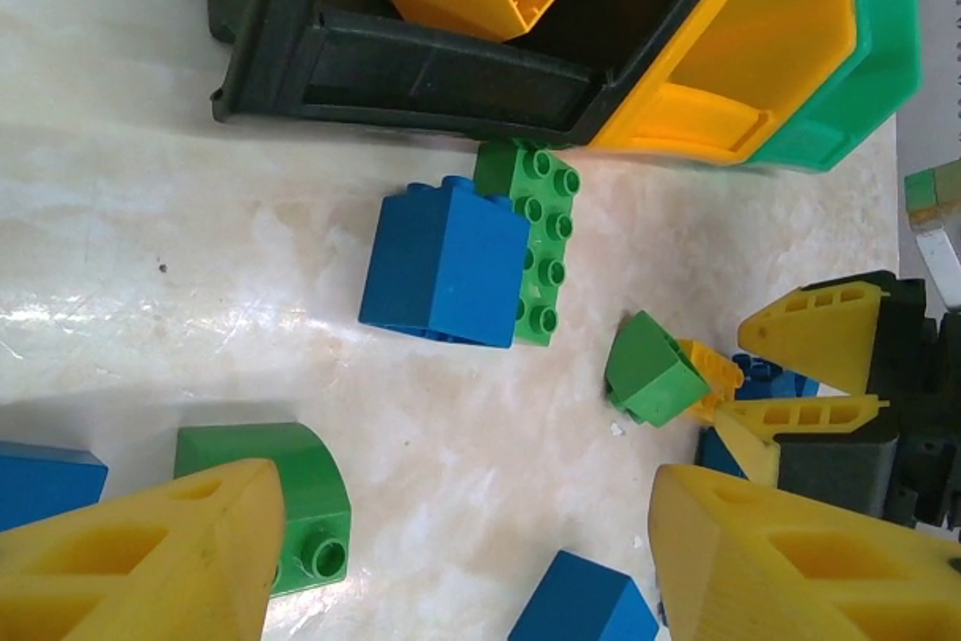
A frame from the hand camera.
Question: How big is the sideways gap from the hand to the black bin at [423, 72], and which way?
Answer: 10 mm left

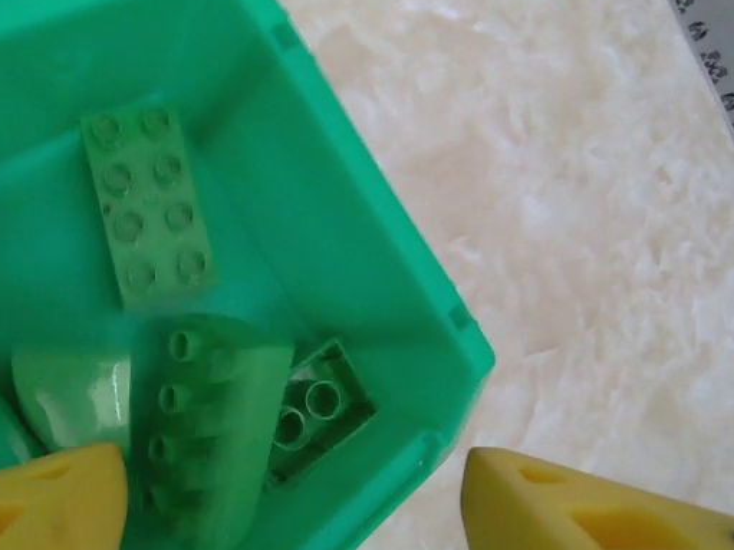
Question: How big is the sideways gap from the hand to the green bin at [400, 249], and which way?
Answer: 29 mm right

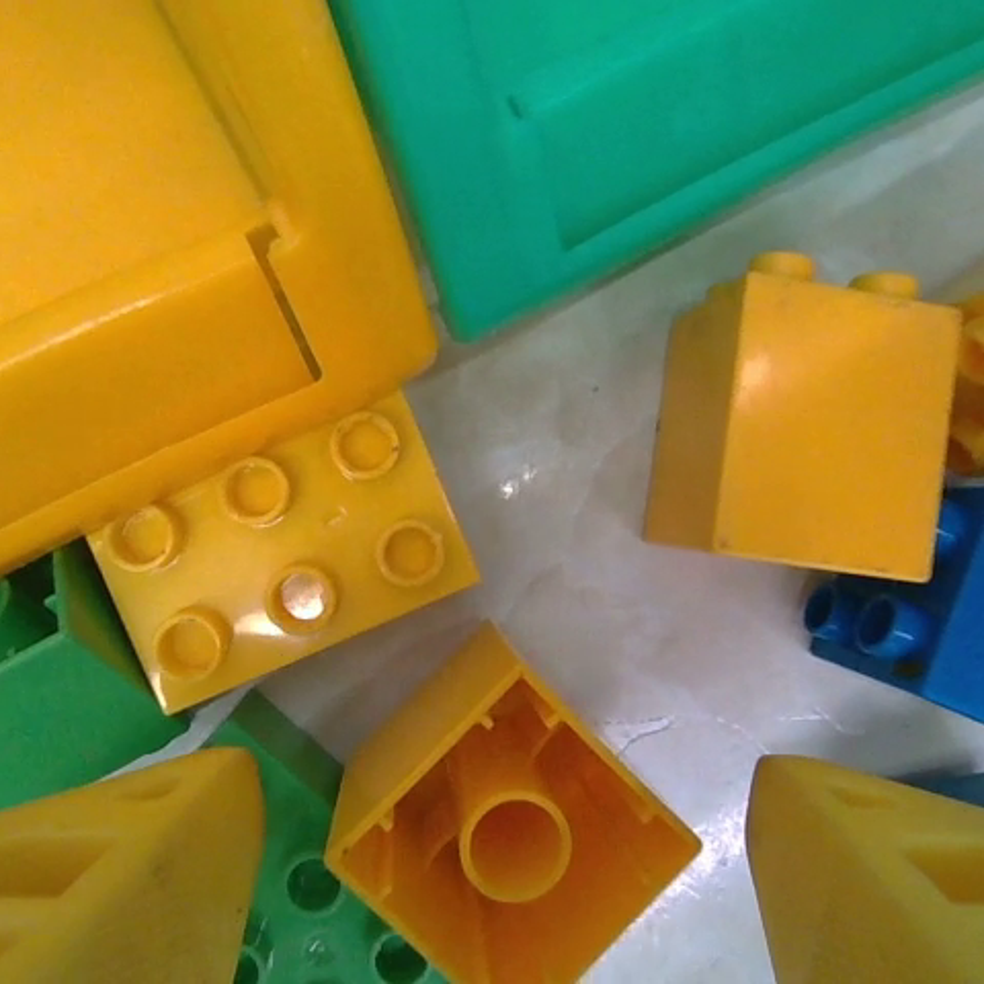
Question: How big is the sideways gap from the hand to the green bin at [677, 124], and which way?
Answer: 20 mm right

